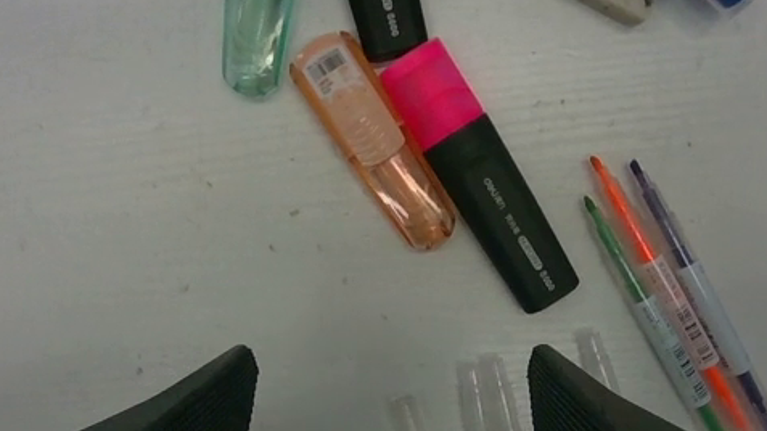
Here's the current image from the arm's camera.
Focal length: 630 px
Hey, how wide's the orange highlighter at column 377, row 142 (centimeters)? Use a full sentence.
The orange highlighter at column 377, row 142 is roughly 2.3 cm across.

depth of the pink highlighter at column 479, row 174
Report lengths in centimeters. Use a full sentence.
The pink highlighter at column 479, row 174 has a depth from the camera of 22.4 cm.

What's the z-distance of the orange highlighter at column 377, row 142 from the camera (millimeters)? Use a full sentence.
In this image, the depth of the orange highlighter at column 377, row 142 is roughly 224 mm.

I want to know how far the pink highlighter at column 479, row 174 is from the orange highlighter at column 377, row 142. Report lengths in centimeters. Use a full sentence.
From the pink highlighter at column 479, row 174 to the orange highlighter at column 377, row 142 it is 3.9 cm.

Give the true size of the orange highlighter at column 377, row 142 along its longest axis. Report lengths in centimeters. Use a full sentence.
The longest measurement of the orange highlighter at column 377, row 142 is around 8.6 cm.

